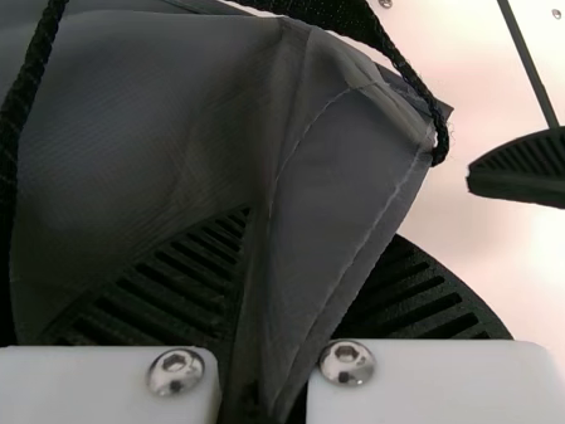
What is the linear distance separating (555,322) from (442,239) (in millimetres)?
133

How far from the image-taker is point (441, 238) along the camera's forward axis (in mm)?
392

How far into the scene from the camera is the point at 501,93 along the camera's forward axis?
0.464 metres

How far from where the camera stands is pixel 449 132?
16.70 inches

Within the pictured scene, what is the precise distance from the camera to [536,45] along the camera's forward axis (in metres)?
0.506

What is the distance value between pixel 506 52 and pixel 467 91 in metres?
0.086

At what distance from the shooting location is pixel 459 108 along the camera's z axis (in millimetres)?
437

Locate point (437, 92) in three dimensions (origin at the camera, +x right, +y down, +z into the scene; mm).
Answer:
(141, -109, 431)

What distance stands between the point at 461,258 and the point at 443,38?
0.214m

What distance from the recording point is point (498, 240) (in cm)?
41.4

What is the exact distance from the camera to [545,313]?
412mm

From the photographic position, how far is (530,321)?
1.326 ft

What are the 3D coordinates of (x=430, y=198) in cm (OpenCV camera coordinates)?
(12.3, -1.1, 39.8)

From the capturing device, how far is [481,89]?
45.4cm

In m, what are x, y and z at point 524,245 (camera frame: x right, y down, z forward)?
(0.215, 0.031, 0.423)
